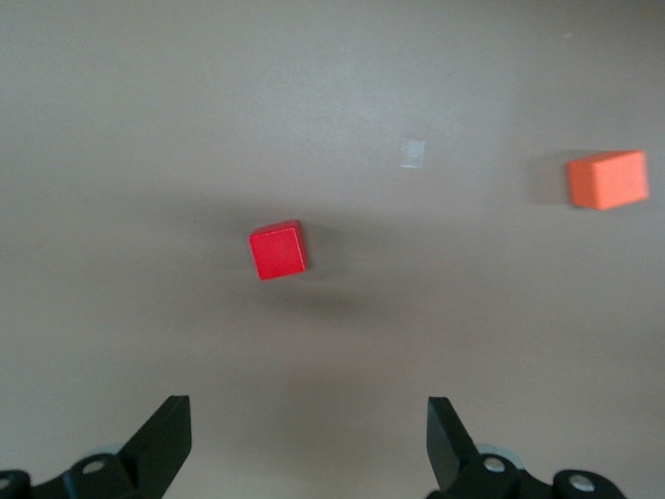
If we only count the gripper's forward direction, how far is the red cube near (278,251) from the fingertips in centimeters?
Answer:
Close to 24.8 centimeters.
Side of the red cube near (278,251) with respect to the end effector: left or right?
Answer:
For the red cube near (278,251), it's left.
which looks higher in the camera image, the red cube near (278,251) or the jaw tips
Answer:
In the camera image, the red cube near (278,251) appears higher than the jaw tips.
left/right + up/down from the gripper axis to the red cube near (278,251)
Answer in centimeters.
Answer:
Move the gripper 4.7 centimeters to the left and 4.4 centimeters up.
